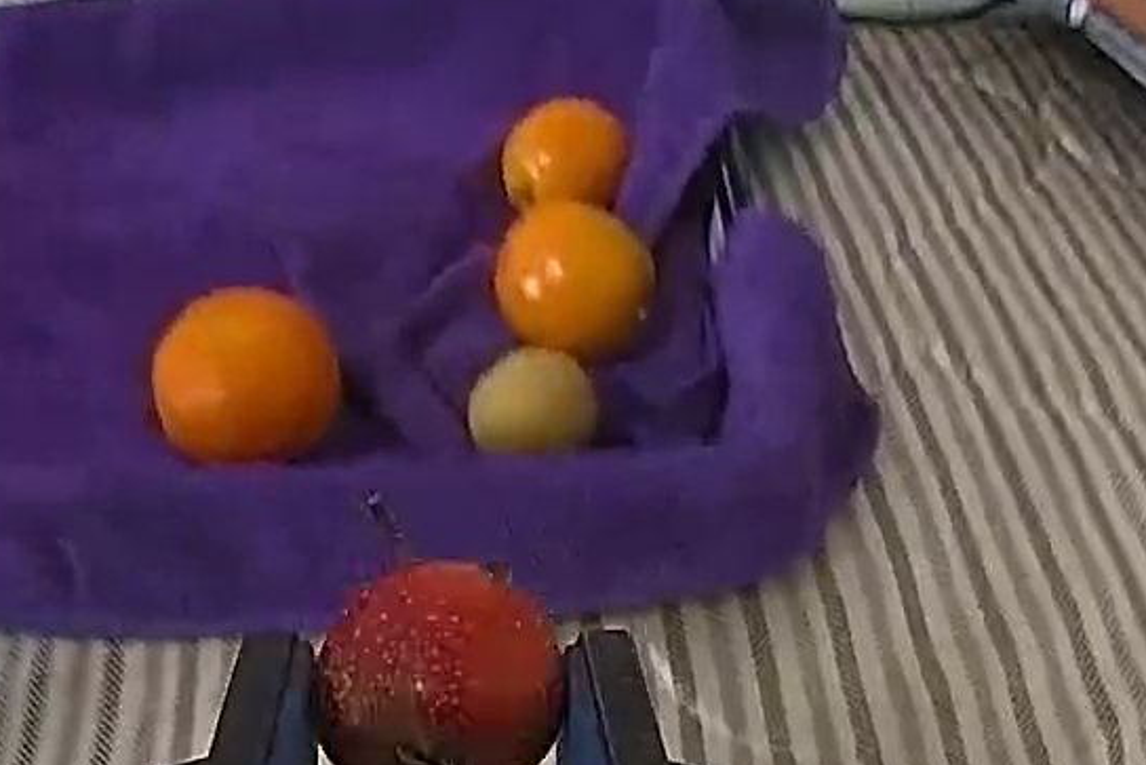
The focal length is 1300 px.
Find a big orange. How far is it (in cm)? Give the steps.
Position in the image: (241, 363)
Edges: (152, 376), (340, 376)
Size in pixels = 340 − 152 = 188 px
Physical size ≈ 4.0 cm
Depth = focal length × physical size ÷ size in pixels = 1300 × 4.0 ÷ 188 = 27.7 cm
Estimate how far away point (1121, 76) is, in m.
0.372
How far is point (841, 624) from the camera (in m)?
0.238
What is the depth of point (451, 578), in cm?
11.7
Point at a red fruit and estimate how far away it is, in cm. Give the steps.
Position in the image: (439, 669)
Edges: (321, 685), (559, 685)
Size in pixels = 559 − 321 = 238 px
Physical size ≈ 2.1 cm
Depth = focal length × physical size ÷ size in pixels = 1300 × 2.1 ÷ 238 = 11.5 cm
